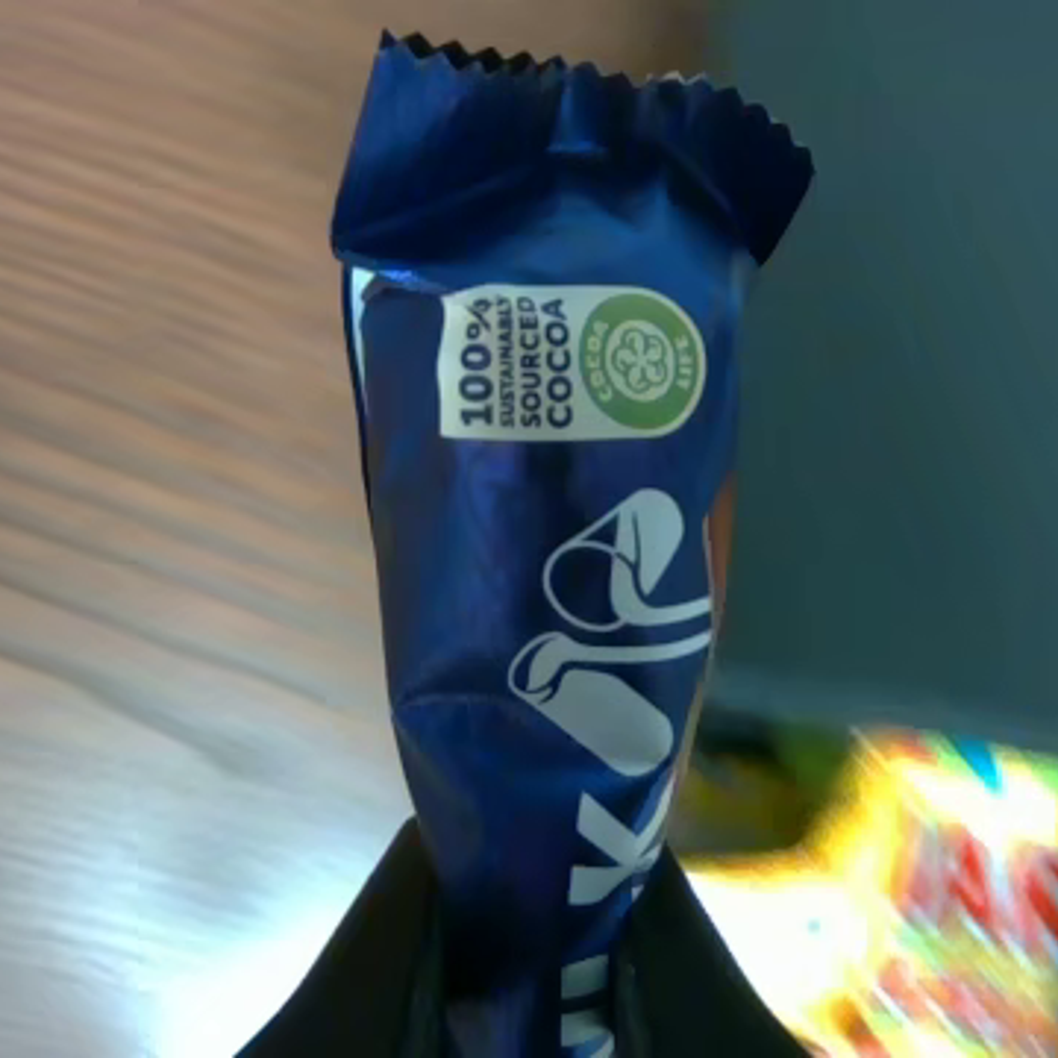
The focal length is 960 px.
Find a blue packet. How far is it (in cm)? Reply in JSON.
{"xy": [568, 201], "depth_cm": 6.5}
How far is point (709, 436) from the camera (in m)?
0.064
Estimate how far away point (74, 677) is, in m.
0.213
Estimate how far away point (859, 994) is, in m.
0.186
